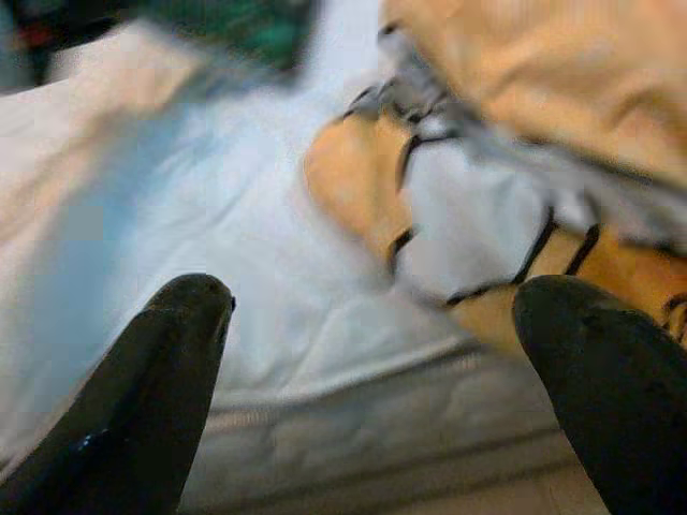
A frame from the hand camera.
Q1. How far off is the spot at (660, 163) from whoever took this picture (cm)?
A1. 21.5

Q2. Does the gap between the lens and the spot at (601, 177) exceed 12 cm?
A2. yes

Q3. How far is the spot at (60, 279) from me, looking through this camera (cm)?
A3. 28.9

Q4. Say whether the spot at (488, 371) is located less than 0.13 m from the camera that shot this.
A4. no

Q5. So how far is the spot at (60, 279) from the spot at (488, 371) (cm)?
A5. 29.7

